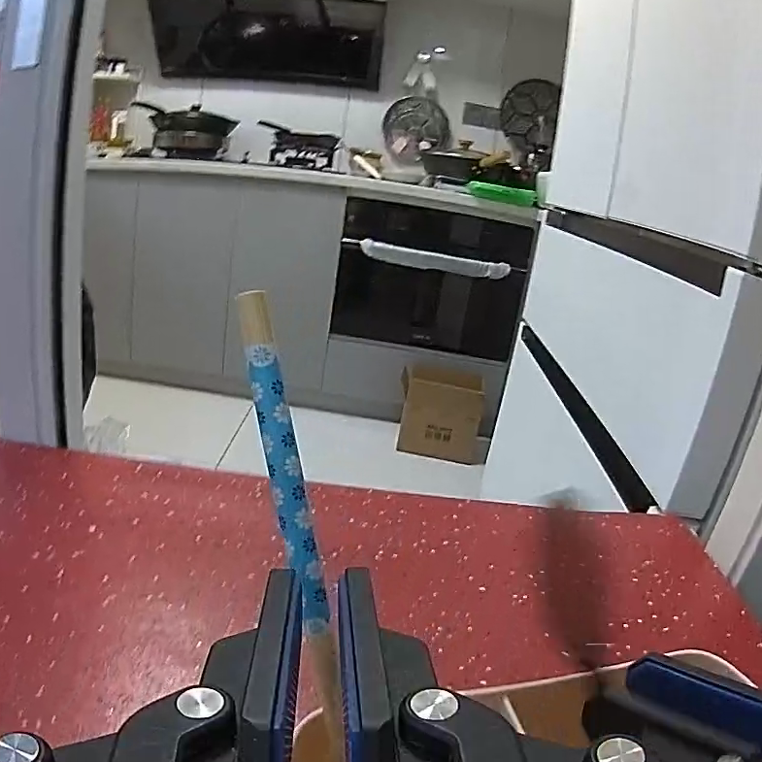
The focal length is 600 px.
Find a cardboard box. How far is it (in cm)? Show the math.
Location: (442, 402)
Edge pixels: (403, 409), (481, 419)
Size in the image = √((481 - 403)² + (419 - 409)²) = 79 px
Real size ≈ 24.1 cm
Depth = focal length · real size / size in the image = 600 · 24.1 / 79 = 183.0 cm
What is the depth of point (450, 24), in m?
1.883
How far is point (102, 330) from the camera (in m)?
2.042
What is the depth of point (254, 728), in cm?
7.5
